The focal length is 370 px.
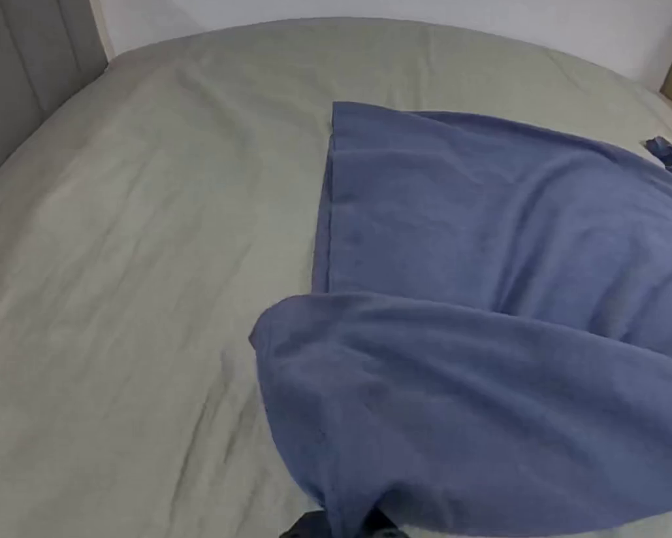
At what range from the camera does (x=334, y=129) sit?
1.119 ft

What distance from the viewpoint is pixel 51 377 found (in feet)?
0.583

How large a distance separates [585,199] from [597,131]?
0.234 meters

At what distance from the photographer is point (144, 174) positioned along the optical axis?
31.0 cm

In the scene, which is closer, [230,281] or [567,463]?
[567,463]

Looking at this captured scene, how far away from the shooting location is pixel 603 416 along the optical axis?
0.137 m

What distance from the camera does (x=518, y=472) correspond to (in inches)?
5.00

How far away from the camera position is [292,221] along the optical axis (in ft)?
0.832

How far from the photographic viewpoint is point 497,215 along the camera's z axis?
10.01 inches

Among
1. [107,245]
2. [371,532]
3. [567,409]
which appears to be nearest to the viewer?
[371,532]

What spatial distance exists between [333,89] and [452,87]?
0.493ft

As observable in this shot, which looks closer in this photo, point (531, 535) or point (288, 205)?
point (531, 535)

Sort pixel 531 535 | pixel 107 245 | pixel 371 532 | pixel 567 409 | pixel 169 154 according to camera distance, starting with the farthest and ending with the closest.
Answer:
pixel 169 154, pixel 107 245, pixel 567 409, pixel 531 535, pixel 371 532

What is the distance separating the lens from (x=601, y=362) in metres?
0.151

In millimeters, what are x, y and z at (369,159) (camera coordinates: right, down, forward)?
(26, -90, 300)

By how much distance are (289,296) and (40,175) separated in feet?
1.241

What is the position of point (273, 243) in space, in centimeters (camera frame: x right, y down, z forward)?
(-4.0, -1.7, 23.9)

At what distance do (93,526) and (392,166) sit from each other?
30.9 centimetres

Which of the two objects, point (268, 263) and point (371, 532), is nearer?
point (371, 532)

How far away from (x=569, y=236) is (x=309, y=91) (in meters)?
0.318

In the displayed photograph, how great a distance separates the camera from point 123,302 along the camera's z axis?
0.212 m

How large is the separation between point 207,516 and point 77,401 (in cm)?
10.4

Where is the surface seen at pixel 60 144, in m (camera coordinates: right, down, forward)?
(-0.362, -0.192, 0.404)
